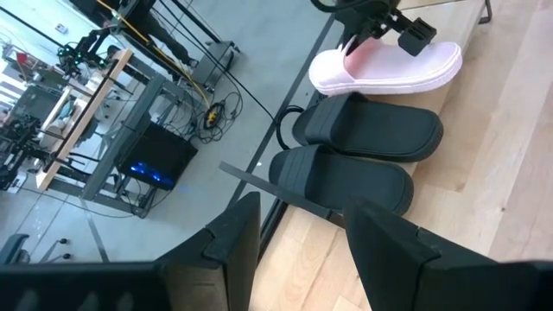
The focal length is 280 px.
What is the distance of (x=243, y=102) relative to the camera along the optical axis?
2.34 metres

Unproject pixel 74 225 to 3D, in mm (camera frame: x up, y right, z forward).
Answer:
(-842, -2562, 3473)

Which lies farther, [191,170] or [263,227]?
[191,170]

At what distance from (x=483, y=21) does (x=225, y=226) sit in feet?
1.82

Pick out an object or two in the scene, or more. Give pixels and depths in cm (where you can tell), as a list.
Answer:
- slides (364,147): 39.6 cm
- shelf (259,177)

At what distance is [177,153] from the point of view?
2.40 m

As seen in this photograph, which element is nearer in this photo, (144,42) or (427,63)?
(427,63)

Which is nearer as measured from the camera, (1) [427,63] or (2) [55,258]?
(1) [427,63]

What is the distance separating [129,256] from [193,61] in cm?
196.0

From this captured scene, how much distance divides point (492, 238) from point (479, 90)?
213mm

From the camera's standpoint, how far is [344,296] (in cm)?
39.6

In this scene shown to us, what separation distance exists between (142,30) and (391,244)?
263.9cm

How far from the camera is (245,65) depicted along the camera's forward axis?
2.57m

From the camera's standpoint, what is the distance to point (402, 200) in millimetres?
333

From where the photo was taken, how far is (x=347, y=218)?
101mm

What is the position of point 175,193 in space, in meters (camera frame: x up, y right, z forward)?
(-0.300, -0.881, 2.386)

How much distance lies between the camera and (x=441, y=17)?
0.43 metres

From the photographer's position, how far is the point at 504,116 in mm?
371
